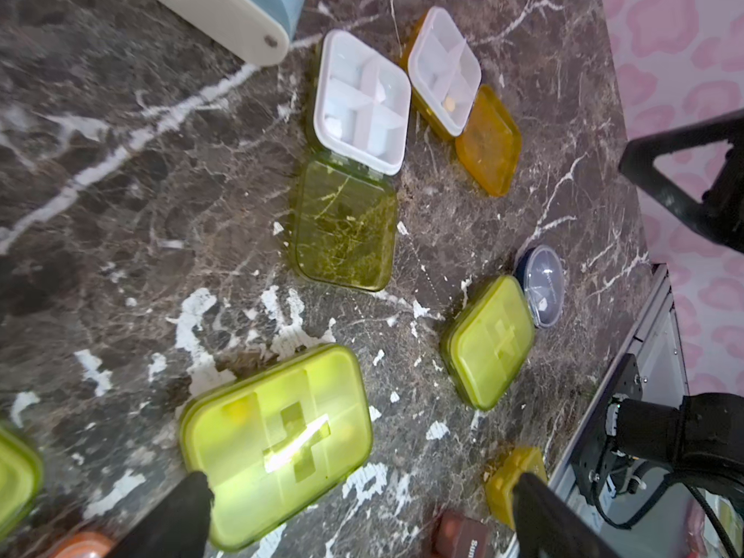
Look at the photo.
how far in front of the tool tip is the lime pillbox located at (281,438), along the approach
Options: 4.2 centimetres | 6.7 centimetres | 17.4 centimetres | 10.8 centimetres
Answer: 6.7 centimetres
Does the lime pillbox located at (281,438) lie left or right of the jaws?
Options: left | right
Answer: left
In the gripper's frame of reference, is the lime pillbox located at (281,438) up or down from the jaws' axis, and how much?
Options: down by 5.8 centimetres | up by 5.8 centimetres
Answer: down by 5.8 centimetres
